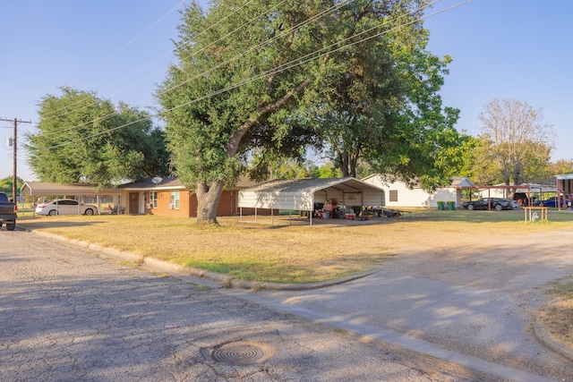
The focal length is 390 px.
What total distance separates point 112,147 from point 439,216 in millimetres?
29331

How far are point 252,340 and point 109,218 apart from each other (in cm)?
2890

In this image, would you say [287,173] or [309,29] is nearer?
[309,29]

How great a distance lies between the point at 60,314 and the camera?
5.86 meters

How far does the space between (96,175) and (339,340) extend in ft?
116

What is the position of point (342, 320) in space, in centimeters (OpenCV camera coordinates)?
(86, 199, 599)

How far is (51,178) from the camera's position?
37.5m

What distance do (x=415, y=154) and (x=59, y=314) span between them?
23.5 m

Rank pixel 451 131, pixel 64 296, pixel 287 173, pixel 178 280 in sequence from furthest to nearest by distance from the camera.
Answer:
pixel 287 173
pixel 451 131
pixel 178 280
pixel 64 296

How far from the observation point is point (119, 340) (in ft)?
15.8

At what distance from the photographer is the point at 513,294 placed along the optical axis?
6969mm

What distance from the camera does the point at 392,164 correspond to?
2572 centimetres

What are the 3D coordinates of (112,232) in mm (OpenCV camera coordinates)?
(-8257, 1953, 18531)

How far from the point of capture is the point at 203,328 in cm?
532

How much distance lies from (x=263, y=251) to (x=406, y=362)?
806 centimetres

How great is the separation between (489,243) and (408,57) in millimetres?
18134

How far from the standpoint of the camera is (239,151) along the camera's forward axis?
84.0 ft

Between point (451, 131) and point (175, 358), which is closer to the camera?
point (175, 358)

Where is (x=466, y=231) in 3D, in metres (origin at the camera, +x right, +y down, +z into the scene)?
(8.83, 1.97, 19.12)

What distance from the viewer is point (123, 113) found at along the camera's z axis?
3781 centimetres

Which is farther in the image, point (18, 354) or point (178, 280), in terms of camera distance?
point (178, 280)

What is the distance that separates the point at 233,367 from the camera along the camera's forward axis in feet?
13.5

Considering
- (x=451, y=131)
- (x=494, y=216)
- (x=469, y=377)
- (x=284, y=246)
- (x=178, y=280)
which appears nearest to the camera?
(x=469, y=377)
